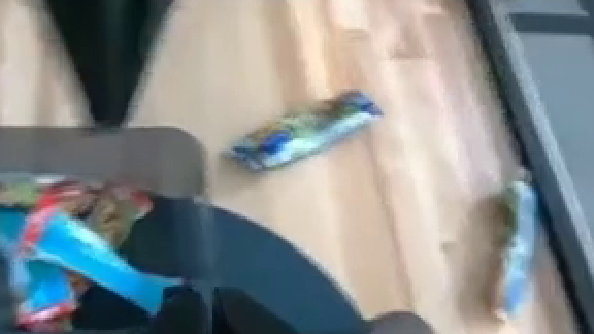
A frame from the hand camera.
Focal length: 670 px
Input: Say which is nearer to the lens: pixel (434, 50) or pixel (120, 285).
Output: pixel (120, 285)
Input: Can you see whether pixel (137, 229) or pixel (463, 168) is farther from the camera?
Output: pixel (463, 168)
Input: Could you estimate how far pixel (493, 118) is from the camera? Roughly is fine.
Output: 67 centimeters
Input: does pixel (227, 7) sit further than 30 centimeters away from the lens
Write 1 for yes and 0 for no.
Output: 1
Input: How far off is pixel (572, 50) from whoever took this picture? Roughly is fine.
Output: 207 centimeters
